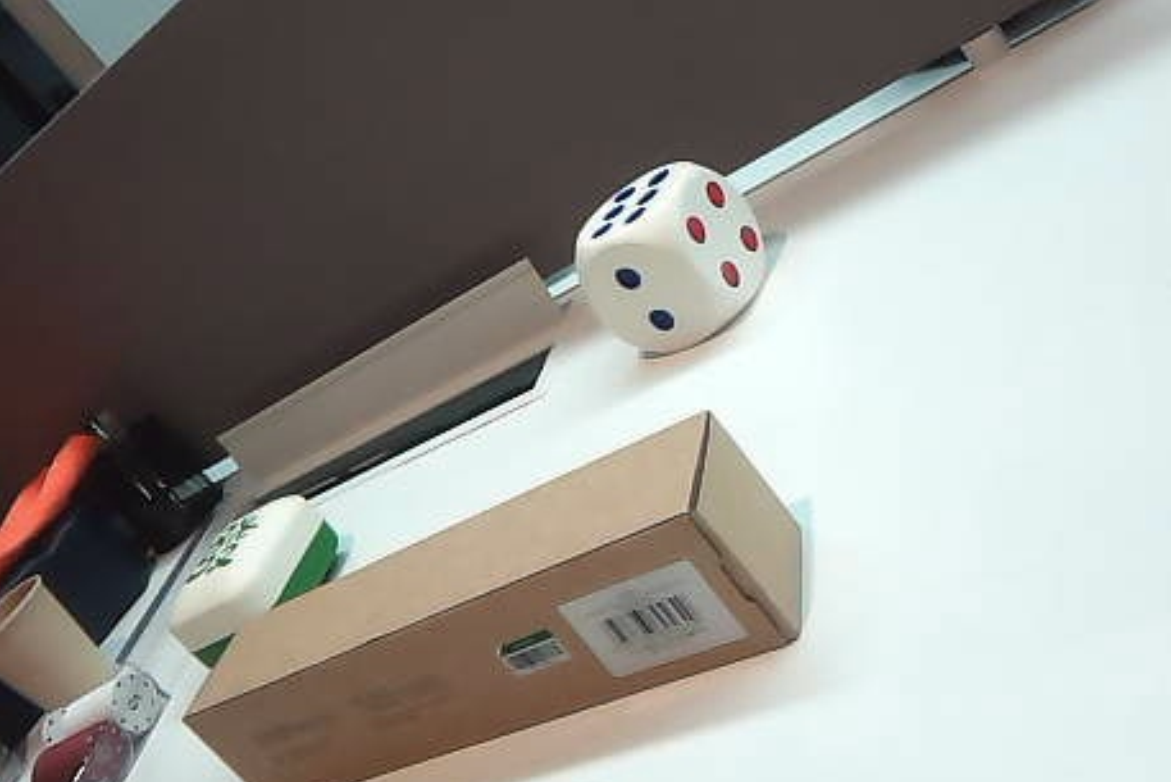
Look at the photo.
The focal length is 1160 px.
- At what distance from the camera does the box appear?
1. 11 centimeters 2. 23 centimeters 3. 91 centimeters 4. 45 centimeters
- 4. 45 centimeters
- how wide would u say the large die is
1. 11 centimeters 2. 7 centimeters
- 1. 11 centimeters
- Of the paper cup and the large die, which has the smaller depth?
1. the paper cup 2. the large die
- 2. the large die
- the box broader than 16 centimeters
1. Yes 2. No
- 2. No
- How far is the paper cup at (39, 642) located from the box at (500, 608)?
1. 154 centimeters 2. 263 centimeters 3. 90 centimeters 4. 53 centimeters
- 4. 53 centimeters
